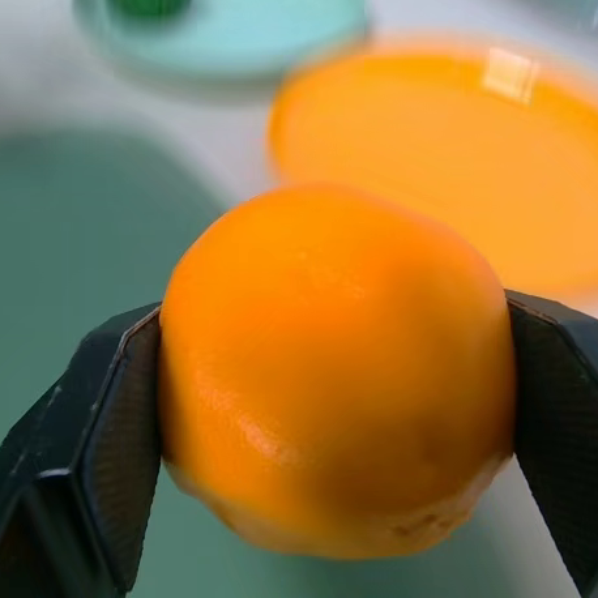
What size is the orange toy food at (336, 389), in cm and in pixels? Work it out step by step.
Physical size ~ 5.8 cm
Edges: (336, 187), (336, 558)
Size in the image = 558 - 187 = 371 px
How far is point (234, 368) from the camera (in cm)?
7.4
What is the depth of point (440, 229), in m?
0.086
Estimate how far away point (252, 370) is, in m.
0.073
